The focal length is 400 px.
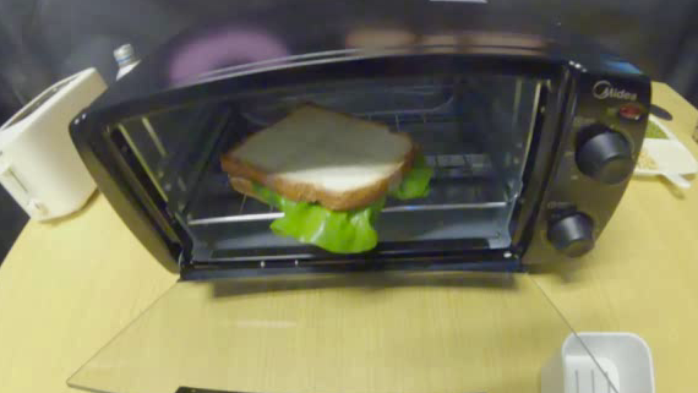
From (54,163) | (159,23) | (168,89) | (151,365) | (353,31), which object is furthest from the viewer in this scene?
(159,23)

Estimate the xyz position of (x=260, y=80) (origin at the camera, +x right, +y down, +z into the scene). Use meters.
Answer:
(-0.042, -0.069, 0.192)

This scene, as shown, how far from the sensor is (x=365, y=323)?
0.278 m

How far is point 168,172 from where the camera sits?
0.274 m

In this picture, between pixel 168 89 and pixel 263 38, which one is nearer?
pixel 168 89

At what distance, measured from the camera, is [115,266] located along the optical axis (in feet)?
1.173

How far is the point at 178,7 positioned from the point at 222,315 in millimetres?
614

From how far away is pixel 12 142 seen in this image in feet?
1.101

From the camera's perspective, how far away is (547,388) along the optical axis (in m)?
0.210

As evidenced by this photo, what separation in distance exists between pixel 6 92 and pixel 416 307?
869 mm

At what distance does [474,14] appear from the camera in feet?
0.842

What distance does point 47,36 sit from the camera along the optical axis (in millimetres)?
558

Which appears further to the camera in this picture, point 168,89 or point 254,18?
point 254,18

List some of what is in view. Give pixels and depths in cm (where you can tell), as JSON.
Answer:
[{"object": "black toaster oven", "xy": [367, 156], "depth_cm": 26.1}, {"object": "white toaster", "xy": [43, 143], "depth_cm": 36.8}, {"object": "wire rack", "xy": [458, 167]}]

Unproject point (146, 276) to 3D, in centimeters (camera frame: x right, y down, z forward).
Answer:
(-19.3, 8.0, 34.2)

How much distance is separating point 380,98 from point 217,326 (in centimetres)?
31.4

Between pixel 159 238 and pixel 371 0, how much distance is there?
0.288 meters

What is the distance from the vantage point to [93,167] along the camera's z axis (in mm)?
218
